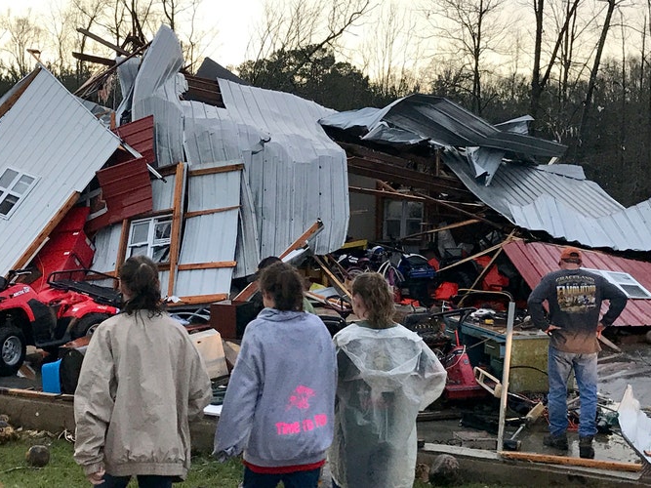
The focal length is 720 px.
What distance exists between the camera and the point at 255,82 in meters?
33.2

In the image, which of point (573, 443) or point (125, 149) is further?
point (125, 149)

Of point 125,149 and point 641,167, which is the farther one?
point 641,167

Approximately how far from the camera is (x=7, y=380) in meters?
8.66

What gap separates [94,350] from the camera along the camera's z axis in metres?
3.26

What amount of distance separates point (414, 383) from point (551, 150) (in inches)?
562

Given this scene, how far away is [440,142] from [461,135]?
0.51 metres

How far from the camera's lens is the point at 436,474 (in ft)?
17.4

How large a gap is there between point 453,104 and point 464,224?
2864 millimetres

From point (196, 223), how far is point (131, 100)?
3787 millimetres

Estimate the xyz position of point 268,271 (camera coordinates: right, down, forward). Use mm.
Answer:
(-280, 137, 3566)

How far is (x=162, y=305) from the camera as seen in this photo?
3492mm

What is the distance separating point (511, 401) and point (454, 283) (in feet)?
23.1

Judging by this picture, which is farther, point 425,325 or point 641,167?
point 641,167

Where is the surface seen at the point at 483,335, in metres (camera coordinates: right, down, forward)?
(1.78, 1.03, 8.28)

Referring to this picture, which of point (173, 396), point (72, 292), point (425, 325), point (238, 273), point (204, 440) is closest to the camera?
point (173, 396)

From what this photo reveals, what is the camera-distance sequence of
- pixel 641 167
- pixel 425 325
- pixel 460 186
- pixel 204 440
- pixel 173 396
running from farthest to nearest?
pixel 641 167, pixel 460 186, pixel 425 325, pixel 204 440, pixel 173 396

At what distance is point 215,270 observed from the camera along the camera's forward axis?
12.4 meters

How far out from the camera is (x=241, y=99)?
17072 millimetres

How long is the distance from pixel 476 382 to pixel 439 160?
967 centimetres

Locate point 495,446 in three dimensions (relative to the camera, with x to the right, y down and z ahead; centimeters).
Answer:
(147, 176, 640)

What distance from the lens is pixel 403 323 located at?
328 inches

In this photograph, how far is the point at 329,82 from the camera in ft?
110
